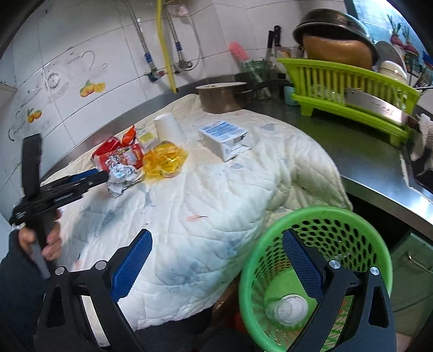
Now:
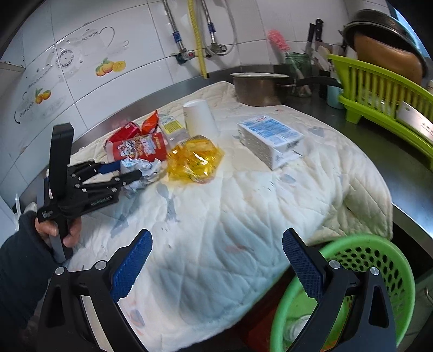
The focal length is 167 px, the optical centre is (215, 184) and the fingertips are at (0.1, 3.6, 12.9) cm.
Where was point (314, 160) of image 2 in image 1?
[260, 149]
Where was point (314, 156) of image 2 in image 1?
[260, 146]
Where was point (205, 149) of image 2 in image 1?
[171, 151]
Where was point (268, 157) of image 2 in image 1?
[220, 151]
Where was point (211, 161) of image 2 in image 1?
[176, 160]
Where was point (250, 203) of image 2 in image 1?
[205, 186]
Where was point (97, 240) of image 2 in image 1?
[90, 232]
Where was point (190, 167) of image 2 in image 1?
[161, 166]
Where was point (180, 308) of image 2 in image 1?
[155, 267]
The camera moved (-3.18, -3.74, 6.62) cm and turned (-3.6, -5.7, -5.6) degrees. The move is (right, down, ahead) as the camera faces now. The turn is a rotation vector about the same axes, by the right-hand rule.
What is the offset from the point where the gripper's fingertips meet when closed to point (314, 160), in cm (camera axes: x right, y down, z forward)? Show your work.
In image 1: (260, 149)
Lens distortion: too large to triangulate
Depth ≈ 22.3 cm
Right of the camera ≈ 15.3 cm
Down from the camera ≈ -3.6 cm
Offset = (right, down, depth) - fingertips = (15.3, -3.6, 22.3) - (0.1, 3.6, 12.9) = (15.2, -7.2, 9.4) cm
Between the fingers? no
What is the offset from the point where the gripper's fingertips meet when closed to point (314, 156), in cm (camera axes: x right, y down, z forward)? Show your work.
In image 1: (260, 146)
Lens distortion: too large to triangulate
Depth ≈ 22.9 cm
Right of the camera ≈ 15.7 cm
Down from the camera ≈ -4.4 cm
Offset = (right, down, depth) - fingertips = (15.7, -4.4, 22.9) - (0.1, 3.6, 12.9) = (15.6, -8.0, 10.0) cm
Between the fingers? no
